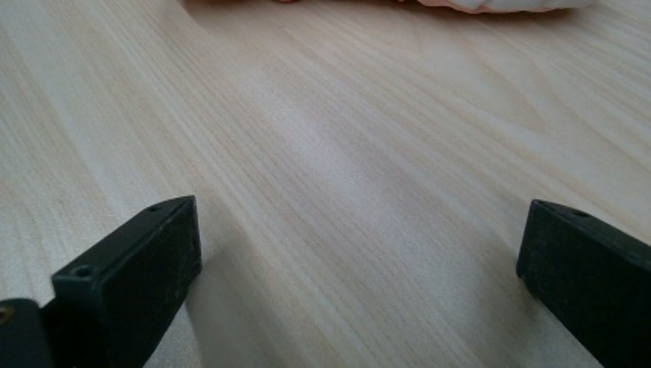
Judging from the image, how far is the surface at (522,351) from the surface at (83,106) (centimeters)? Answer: 17
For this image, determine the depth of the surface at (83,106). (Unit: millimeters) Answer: 126
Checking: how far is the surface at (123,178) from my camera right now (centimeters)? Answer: 11
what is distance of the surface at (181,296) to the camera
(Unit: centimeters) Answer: 8
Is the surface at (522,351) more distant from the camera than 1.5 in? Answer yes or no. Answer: Yes.
